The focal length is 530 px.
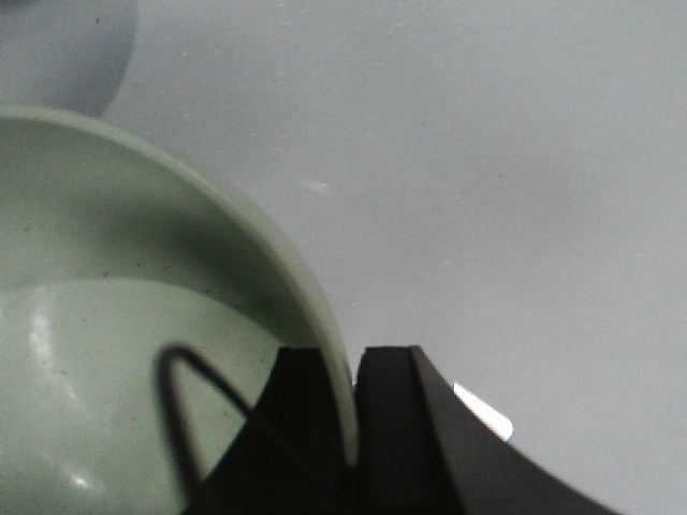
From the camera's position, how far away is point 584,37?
0.17 m

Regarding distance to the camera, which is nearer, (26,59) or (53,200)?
(53,200)

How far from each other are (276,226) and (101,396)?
75 mm

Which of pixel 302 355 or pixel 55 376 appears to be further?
pixel 55 376

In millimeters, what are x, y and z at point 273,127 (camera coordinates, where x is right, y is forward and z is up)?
(-24, 186, 42)

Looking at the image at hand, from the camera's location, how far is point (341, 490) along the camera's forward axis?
7.3 centimetres

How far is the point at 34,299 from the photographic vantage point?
152mm

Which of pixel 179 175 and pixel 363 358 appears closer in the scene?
pixel 363 358

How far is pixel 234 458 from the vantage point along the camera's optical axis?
0.255 feet

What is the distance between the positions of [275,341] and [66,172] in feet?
0.23

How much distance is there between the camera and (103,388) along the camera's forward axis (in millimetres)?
154

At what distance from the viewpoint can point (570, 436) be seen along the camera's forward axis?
18.4 centimetres

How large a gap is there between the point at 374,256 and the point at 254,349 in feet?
0.19

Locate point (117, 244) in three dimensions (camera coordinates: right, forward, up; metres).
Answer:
(-0.062, 0.148, 0.000)

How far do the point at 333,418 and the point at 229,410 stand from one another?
0.07 meters

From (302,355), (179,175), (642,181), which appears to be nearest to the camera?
(302,355)

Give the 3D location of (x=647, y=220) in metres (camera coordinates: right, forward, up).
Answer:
(0.102, 0.176, 0.008)

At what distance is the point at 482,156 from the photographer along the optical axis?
0.593 ft

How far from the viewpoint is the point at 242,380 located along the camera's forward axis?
0.15 meters

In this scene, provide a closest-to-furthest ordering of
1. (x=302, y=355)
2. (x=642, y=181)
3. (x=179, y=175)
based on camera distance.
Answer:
(x=302, y=355) → (x=179, y=175) → (x=642, y=181)

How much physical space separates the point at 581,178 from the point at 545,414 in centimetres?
8.2

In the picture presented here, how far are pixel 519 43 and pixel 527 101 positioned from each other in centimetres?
1.9

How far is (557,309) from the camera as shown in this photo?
7.14 inches
